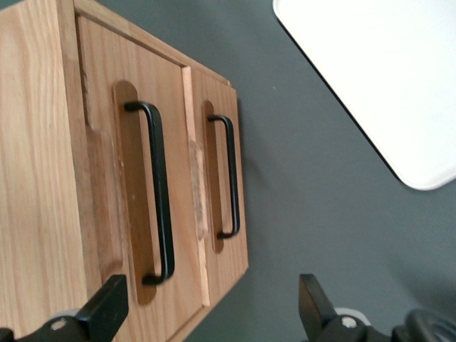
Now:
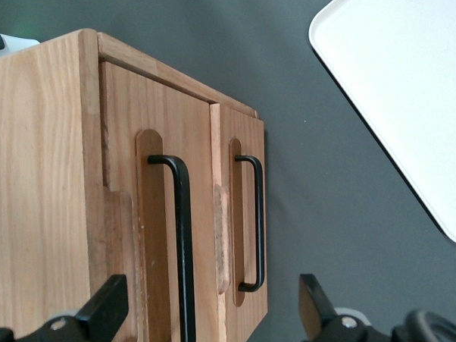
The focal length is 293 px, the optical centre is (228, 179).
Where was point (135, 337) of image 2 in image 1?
[121, 261]
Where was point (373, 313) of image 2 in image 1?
[342, 258]
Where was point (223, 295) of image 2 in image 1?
[202, 241]
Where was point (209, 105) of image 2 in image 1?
[181, 68]
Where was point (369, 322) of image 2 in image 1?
[339, 267]
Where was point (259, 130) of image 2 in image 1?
[231, 96]
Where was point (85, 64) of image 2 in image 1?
[63, 16]
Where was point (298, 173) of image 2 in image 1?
[270, 136]
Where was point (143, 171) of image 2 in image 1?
[121, 116]
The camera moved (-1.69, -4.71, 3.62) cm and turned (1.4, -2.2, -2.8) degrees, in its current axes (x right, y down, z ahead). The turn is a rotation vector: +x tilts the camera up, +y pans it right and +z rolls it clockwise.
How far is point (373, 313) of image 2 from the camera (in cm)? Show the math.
In image 1: (342, 258)
Lens distortion: small
Without the rotation = (342, 258) rotated by (-1.4, 2.2, 2.8) degrees = (352, 273)
Shift in y = 273 - 313 = -40 px
Pixels from centre = 273 - 179 = 94 px
Depth = (focal length * move down - pixels from centre * move ahead) / shift = (293 * (-4.71) - 94 * 3.62) / (-40) = (-1380.03 - 340.28) / (-40) = -1720.31 / (-40) = 43.0 cm
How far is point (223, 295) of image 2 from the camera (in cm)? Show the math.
In image 1: (202, 241)
Lens distortion: small
Without the rotation = (202, 241) rotated by (-1.4, 2.2, 2.8) degrees = (210, 247)
Shift in y = 247 - 295 = -48 px
Pixels from centre = 247 - 179 = 68 px
Depth = (focal length * move down - pixels from centre * move ahead) / shift = (293 * (-4.71) - 68 * 3.62) / (-48) = (-1380.03 - 246.16) / (-48) = -1626.19 / (-48) = 33.9 cm
